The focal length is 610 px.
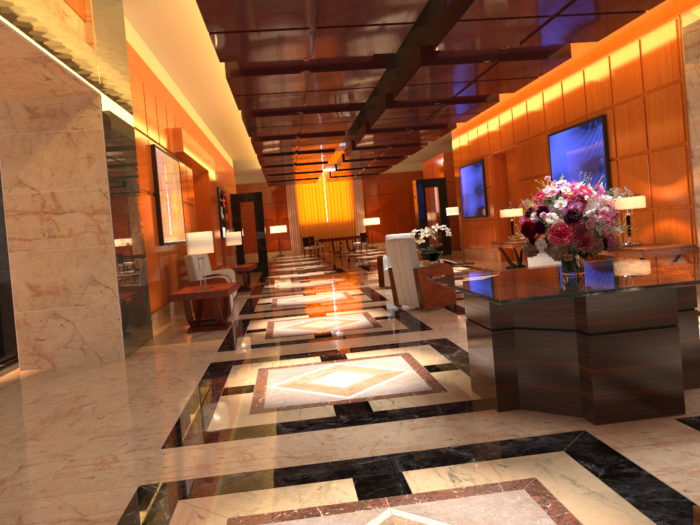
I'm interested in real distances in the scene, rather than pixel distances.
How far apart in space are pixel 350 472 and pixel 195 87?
1046cm

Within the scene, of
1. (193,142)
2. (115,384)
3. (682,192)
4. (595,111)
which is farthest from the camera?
(193,142)

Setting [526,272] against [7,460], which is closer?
[7,460]

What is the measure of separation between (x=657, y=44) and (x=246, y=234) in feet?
79.7

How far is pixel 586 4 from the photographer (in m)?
6.33

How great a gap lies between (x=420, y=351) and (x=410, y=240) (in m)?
2.51

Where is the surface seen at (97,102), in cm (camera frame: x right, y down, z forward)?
(-258, -138, 618)

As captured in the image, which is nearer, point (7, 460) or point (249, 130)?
point (7, 460)

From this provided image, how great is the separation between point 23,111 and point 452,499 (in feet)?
18.6

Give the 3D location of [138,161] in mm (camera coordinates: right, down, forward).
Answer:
(-2727, -987, 7807)

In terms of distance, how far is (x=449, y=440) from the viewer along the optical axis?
3218 mm

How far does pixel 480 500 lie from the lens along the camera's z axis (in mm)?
2508

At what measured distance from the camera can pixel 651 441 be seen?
2971 mm

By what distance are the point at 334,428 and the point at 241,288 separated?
964 cm

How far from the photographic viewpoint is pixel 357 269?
16.3 metres

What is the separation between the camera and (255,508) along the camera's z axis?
2616mm

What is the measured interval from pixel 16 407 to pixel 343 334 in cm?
320

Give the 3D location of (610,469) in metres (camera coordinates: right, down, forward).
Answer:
(1.16, 1.03, 2.70)

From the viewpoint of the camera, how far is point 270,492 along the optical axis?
2.76m

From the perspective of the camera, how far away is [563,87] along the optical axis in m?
10.7

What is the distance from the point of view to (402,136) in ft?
48.9

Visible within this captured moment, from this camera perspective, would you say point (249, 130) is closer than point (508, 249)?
Yes

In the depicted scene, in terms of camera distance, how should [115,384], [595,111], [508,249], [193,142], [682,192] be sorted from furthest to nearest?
1. [508,249]
2. [193,142]
3. [595,111]
4. [682,192]
5. [115,384]
